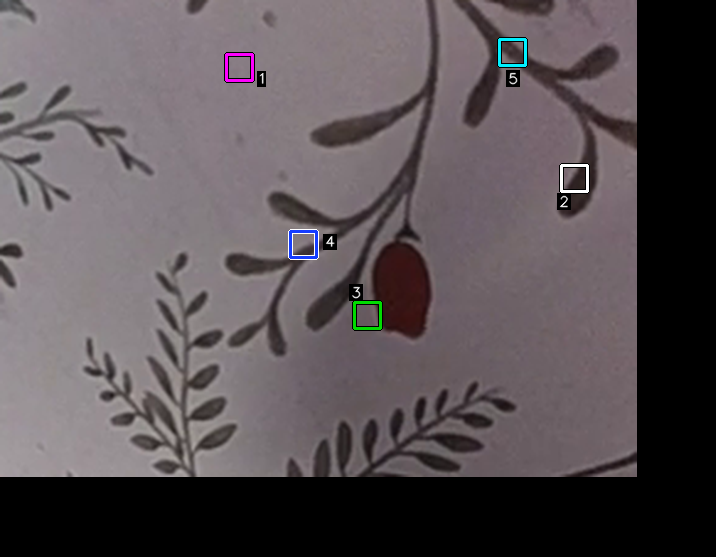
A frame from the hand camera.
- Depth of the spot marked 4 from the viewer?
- Approx. 0.097m
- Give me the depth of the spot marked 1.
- Approx. 0.094m
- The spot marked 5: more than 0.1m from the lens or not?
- No
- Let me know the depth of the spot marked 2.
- Approx. 0.080m
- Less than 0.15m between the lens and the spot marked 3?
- Yes
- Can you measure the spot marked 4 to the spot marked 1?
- Approx. 0.022m
